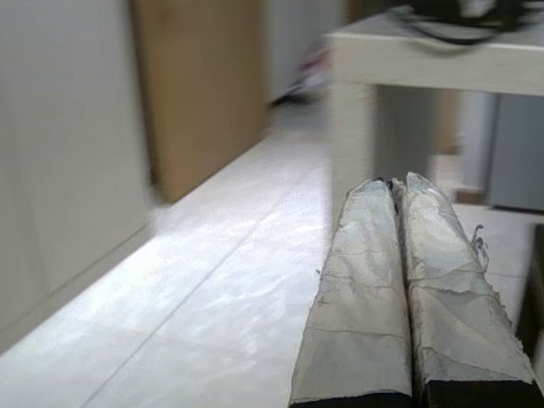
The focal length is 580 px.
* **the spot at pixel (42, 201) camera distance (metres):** 1.65
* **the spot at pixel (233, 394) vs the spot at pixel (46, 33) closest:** spot at pixel (233, 394)
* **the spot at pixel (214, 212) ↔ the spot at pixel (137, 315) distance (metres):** 0.72
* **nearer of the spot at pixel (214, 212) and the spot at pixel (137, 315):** spot at pixel (137, 315)
